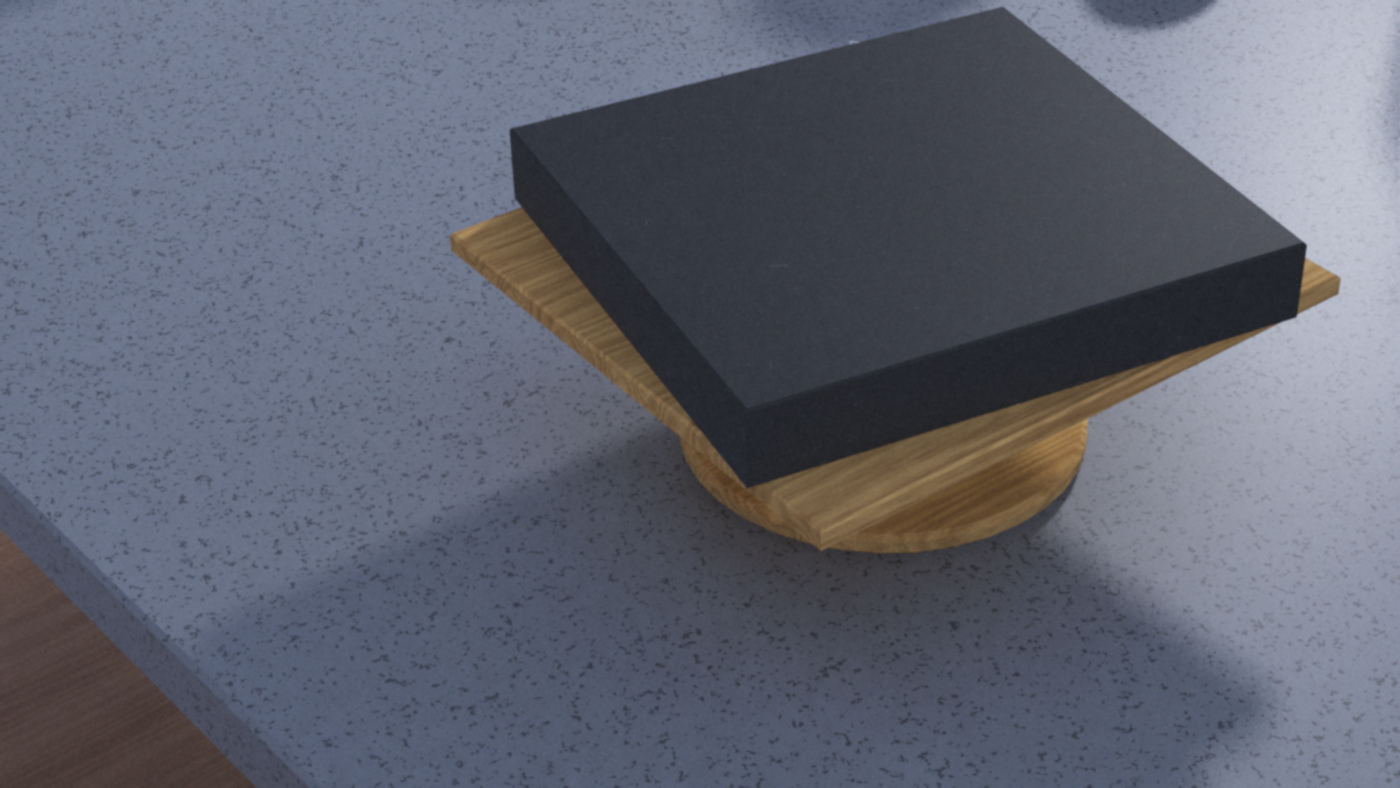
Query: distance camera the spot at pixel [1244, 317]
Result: approximately 29.2 inches
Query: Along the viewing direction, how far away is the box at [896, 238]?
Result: approximately 29.3 inches
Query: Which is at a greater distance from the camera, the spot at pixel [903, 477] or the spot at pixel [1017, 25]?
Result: the spot at pixel [1017, 25]
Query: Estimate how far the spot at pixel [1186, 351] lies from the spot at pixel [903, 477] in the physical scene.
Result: approximately 4.2 inches
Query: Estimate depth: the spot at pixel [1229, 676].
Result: approximately 28.6 inches
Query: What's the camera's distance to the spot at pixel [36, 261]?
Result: approximately 36.5 inches
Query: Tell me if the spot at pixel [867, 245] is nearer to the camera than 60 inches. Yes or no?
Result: yes
